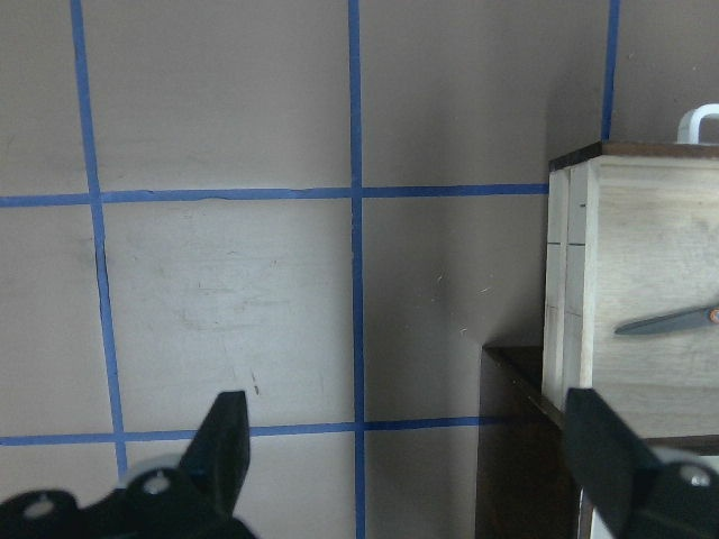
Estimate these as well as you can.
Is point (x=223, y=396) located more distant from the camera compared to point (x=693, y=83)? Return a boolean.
false
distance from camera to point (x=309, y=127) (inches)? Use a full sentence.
The image puts point (x=309, y=127) at a depth of 18.6 inches.
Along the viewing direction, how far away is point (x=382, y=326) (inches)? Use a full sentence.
Seen from the camera, point (x=382, y=326) lies at a depth of 20.1 inches.
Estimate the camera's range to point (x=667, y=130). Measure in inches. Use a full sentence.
In this image, the depth of point (x=667, y=130) is roughly 19.5 inches.
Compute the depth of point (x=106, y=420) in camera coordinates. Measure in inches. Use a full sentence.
In camera coordinates, point (x=106, y=420) has a depth of 20.0 inches.
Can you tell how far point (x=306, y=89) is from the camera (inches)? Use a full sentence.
The camera is separated from point (x=306, y=89) by 18.4 inches.
